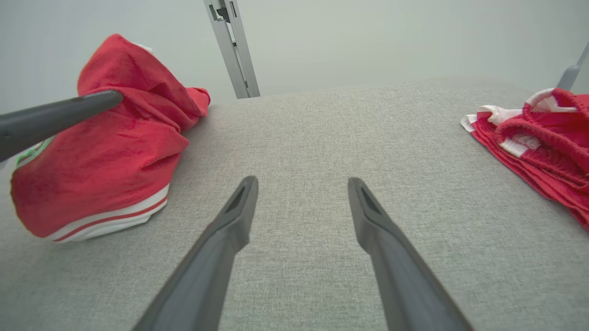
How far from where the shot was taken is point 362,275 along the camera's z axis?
14.9cm

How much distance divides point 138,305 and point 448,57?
0.813m

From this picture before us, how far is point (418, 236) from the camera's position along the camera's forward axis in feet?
0.531

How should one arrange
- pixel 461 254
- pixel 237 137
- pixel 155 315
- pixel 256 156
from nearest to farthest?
1. pixel 155 315
2. pixel 461 254
3. pixel 256 156
4. pixel 237 137

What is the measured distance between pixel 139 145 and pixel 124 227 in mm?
75

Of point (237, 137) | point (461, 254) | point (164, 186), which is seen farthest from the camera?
point (237, 137)

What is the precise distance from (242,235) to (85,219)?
0.617 feet

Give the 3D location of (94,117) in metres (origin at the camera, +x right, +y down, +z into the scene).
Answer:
(-0.159, -0.037, 0.177)

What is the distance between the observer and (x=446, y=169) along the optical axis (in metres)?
0.204

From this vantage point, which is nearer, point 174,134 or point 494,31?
point 174,134

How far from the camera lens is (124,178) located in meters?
0.185

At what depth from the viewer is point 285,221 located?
185 mm

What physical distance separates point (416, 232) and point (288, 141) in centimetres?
16.0

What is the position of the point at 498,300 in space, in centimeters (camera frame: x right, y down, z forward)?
(12.1, 8.1, 12.8)

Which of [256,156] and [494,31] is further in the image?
[494,31]

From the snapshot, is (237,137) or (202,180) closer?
(202,180)

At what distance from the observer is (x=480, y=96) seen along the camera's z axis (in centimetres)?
30.5

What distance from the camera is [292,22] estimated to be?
589 millimetres

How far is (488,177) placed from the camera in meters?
0.192

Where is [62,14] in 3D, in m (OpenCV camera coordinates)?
(-0.635, -0.411, 0.584)

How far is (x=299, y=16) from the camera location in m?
0.579

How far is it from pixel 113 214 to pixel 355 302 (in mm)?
206

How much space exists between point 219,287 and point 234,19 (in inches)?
26.82
